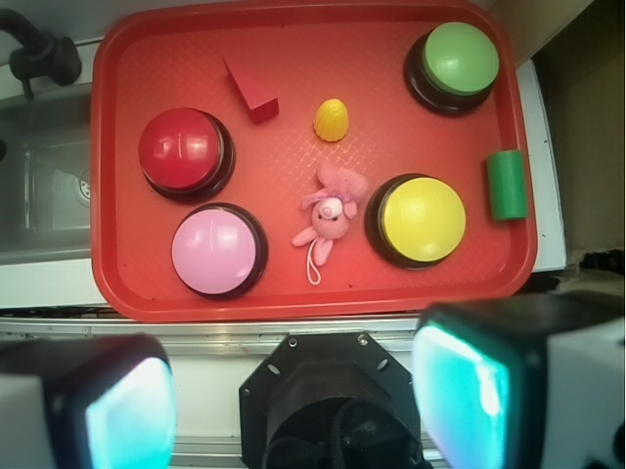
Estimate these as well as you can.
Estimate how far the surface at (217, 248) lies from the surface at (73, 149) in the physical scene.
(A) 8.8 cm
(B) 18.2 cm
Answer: B
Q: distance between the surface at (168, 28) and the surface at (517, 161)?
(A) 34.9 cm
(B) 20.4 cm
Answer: A
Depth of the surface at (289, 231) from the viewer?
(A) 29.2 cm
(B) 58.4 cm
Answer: A
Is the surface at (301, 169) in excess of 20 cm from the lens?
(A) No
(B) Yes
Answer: B
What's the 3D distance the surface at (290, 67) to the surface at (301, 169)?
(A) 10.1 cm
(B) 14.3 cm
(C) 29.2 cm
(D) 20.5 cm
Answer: A
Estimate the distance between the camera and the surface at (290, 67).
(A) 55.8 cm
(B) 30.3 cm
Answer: B
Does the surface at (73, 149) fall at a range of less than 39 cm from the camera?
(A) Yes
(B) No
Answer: A
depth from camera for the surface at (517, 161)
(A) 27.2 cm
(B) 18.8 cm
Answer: A
